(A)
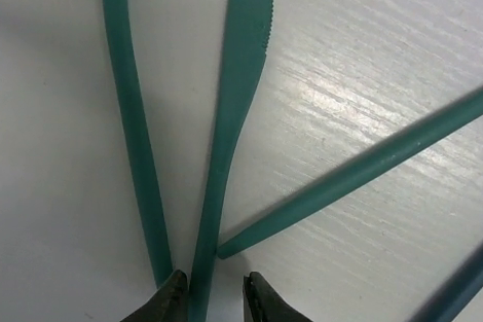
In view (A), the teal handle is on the right.
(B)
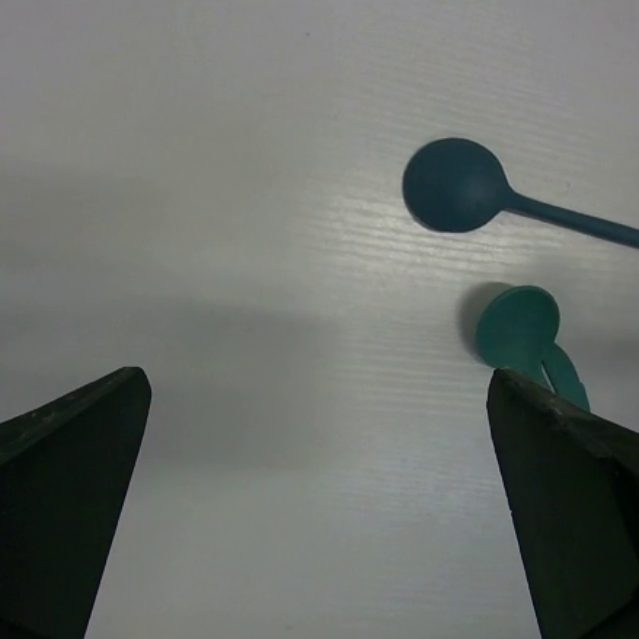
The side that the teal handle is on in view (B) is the right.
